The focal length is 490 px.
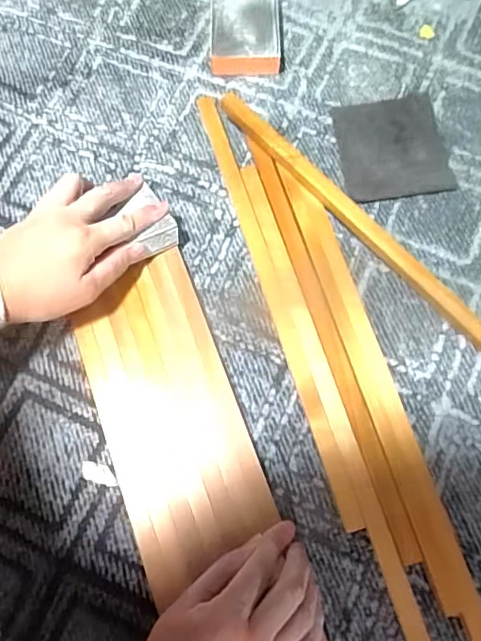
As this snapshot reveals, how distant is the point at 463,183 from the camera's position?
18.48 inches

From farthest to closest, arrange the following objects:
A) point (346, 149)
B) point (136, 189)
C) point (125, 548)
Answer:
1. point (346, 149)
2. point (136, 189)
3. point (125, 548)

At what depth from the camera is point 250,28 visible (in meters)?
0.497

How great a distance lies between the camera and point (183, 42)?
53.0 centimetres

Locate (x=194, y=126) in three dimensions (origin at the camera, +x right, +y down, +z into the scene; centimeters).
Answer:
(-4.6, -19.5, 49.5)

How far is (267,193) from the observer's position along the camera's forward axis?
46.1 centimetres

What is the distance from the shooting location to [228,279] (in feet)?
1.470

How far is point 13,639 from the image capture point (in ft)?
1.167

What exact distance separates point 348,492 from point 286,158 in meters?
0.295

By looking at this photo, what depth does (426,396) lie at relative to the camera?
405 millimetres

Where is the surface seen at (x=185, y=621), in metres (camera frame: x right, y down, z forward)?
(-0.035, 0.194, 0.317)

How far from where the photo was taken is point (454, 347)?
1.365ft

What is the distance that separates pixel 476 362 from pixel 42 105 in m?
0.482

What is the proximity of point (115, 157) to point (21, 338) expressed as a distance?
19.8cm

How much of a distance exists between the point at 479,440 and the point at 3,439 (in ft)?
1.248

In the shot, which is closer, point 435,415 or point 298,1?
point 435,415

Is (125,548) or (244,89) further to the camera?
(244,89)

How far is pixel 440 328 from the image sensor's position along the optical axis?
42.1 centimetres

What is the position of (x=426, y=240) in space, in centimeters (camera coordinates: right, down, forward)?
(17.0, -7.3, 45.0)

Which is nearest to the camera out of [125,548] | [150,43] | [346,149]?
[125,548]

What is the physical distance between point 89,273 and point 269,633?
0.904 feet

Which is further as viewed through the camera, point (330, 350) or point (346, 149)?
point (346, 149)

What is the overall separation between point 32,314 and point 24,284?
1.03 inches
